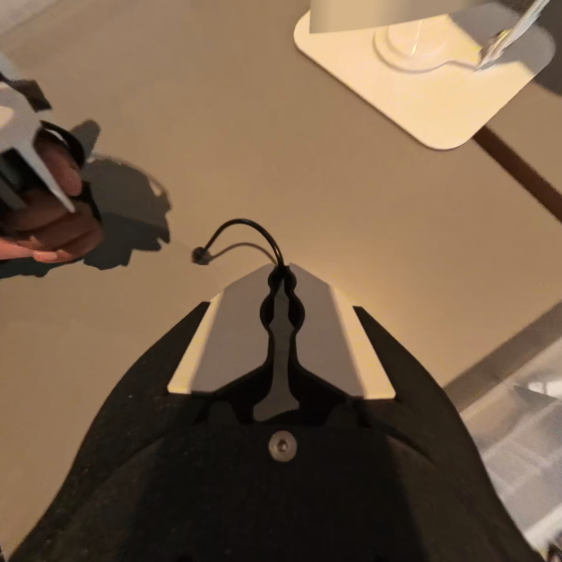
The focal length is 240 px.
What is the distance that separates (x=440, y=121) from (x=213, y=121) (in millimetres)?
234

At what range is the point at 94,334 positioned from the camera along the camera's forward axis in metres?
0.237

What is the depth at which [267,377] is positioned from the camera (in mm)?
75

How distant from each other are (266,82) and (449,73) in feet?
0.619

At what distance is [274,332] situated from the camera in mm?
221

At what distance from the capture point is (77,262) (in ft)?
0.824

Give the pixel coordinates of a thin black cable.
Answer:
[242, 221]

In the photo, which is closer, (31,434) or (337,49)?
(31,434)

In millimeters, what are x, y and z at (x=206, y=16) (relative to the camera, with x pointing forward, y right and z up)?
(284, -90, 319)

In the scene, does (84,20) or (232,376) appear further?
(84,20)

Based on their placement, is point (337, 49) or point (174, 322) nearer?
point (174, 322)

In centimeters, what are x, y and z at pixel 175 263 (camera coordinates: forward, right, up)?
(24.1, -10.8, 1.8)

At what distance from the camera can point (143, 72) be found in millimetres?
281

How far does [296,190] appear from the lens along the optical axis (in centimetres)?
24.0

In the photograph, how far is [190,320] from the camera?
86mm

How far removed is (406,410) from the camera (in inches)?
2.41

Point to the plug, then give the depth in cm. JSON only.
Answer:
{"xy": [200, 255], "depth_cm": 23.9}

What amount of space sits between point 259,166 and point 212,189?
0.055 metres

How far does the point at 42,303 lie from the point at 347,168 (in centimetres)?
34.6
